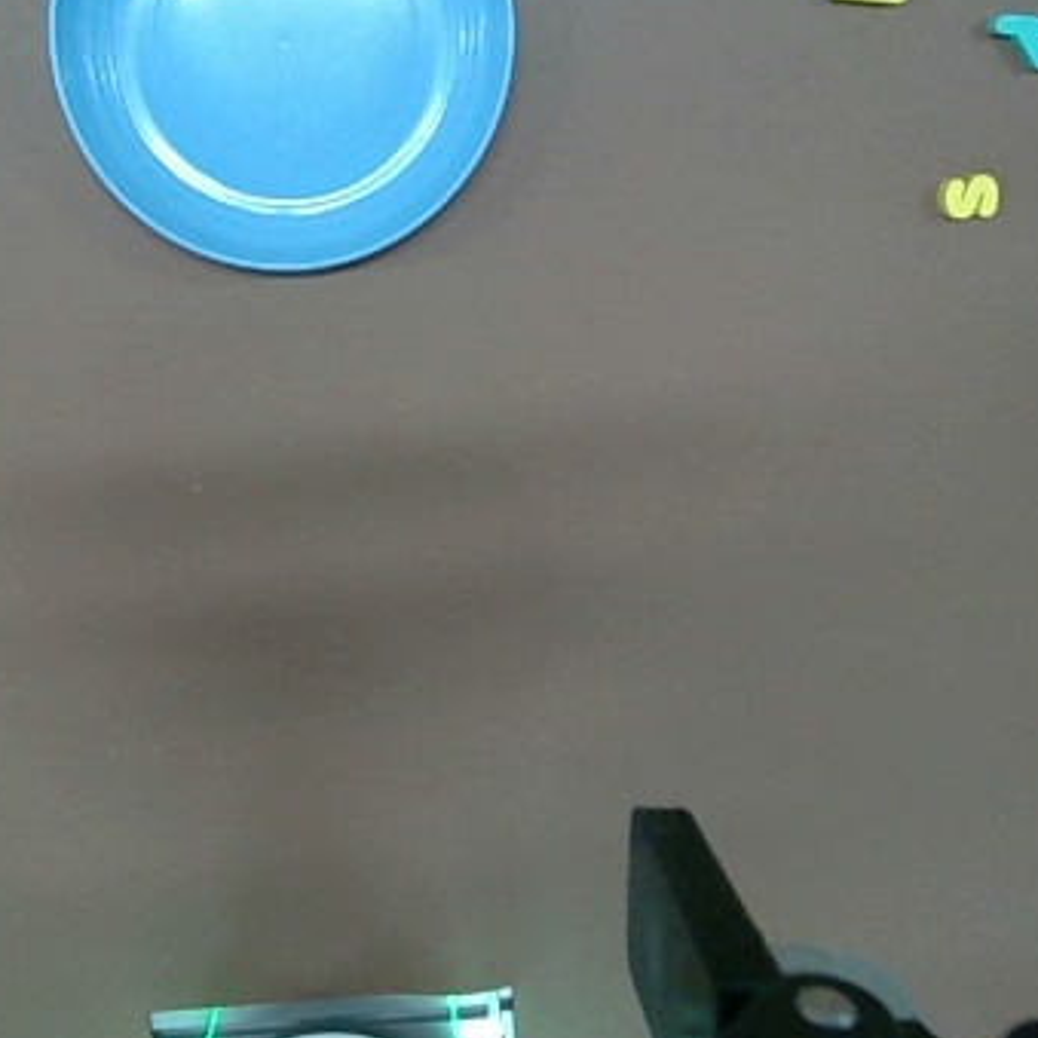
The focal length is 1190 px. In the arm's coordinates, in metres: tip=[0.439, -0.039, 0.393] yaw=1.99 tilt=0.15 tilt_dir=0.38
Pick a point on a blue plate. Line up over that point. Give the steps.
Blue plate: pixel (283, 32)
Where the gripper would land: (340, 317)
Gap right in the image ≈ -0.021 m
Gap up in the image ≈ 0.127 m
Image right, in the arm's axes = (cos(yaw), sin(yaw)) = (cos(1.99), sin(1.99)) = (-0.407, 0.913)
Image up, in the arm's axes = (-sin(yaw), cos(yaw)) = (-0.913, -0.407)
Move = gap right * image right + gap up * image up = -0.021 * (-0.407, 0.913) + 0.127 * (-0.913, -0.407) = (-0.107, -0.071) m
Target = tip + move = (0.439, -0.039) + (-0.107, -0.071) = (0.332, -0.110) m
Distance to move = sqrt((-0.107)^2 + (-0.071)^2) = 0.128 m
Lined up already (within 0.02 m)? 0.128 >= 0.02, so no
